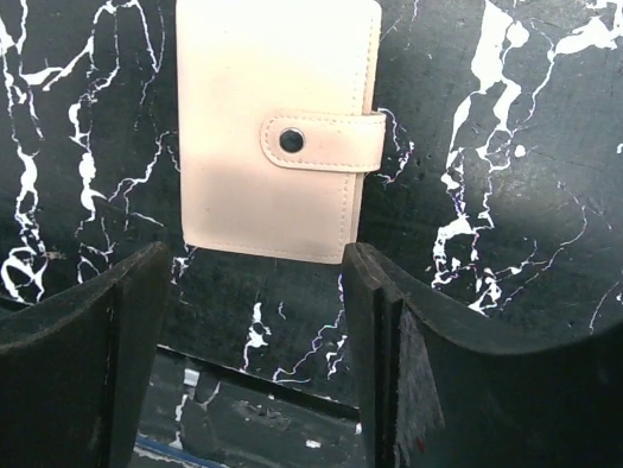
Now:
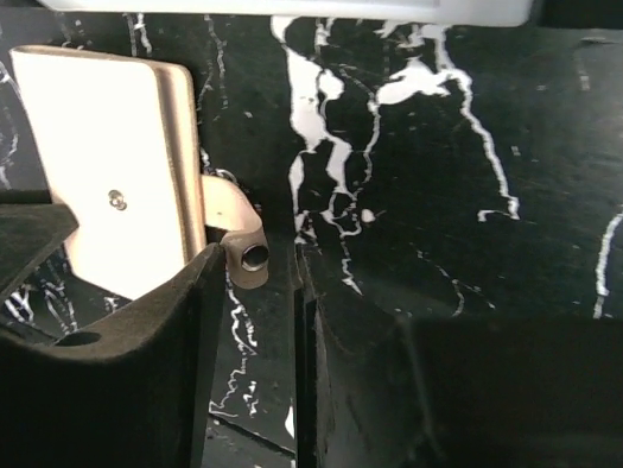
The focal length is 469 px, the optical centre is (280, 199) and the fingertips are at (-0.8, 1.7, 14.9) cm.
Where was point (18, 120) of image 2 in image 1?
[127, 50]
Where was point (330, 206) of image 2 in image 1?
[487, 142]
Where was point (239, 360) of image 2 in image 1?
[335, 312]
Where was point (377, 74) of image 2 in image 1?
[562, 28]
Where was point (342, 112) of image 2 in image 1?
[521, 58]
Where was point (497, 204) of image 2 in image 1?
out of view
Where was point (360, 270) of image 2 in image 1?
[498, 202]
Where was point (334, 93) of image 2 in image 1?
[518, 42]
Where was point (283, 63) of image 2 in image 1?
[478, 12]
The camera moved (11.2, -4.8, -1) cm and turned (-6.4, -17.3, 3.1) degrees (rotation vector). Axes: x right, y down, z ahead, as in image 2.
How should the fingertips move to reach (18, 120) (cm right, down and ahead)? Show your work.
In image 1: (127, 50)
Lens distortion: small
Corrected for the turn = (127, 50) rotated by (6.4, 17.3, -3.1) degrees = (262, 4)
Parallax in x = 262 - 18 = 244 px
Pixels from centre = 262 - 280 = -18 px
Depth = (focal length * move right - pixels from centre * move ahead) / parallax = (469 * 11.2 - (-18) * (-1)) / 244 = (5252.8 - 18) / 244 = 5234.8 / 244 = 21.5 cm
Right of the camera = (x - centre x) * depth / focal length = (18 - 280) * 21.5 / 469 = -12.0 cm
Down from the camera = (y - centre y) * depth / focal length = (120 - 199) * 21.5 / 469 = -3.6 cm
From the fingertips = (right, down, depth) - fingertips = (-12.0, -3.6, 21.5) - (-0.8, 1.7, 14.9) = (-11.2, -5.3, 6.6) cm
Would closing now pinch that exact spot? no
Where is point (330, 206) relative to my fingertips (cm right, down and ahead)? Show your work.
In image 1: (487, 142)
Lens distortion: small
Corrected for the turn = (487, 142) rotated by (6.4, 17.3, -3.1) degrees = (692, 51)
Parallax in x = 692 - 330 = 362 px
Pixels from centre = 692 - 280 = 412 px
Depth = (focal length * move right - pixels from centre * move ahead) / parallax = (469 * 11.2 - 412 * (-1)) / 362 = (5252.8 - (-412)) / 362 = 5664.8 / 362 = 15.6 cm
Right of the camera = (x - centre x) * depth / focal length = (330 - 280) * 15.6 / 469 = 1.7 cm
Down from the camera = (y - centre y) * depth / focal length = (206 - 199) * 15.6 / 469 = 0.2 cm
From the fingertips = (right, down, depth) - fingertips = (1.7, 0.2, 15.6) - (-0.8, 1.7, 14.9) = (2.5, -1.5, 0.7) cm
Would closing now pinch that exact spot? maybe
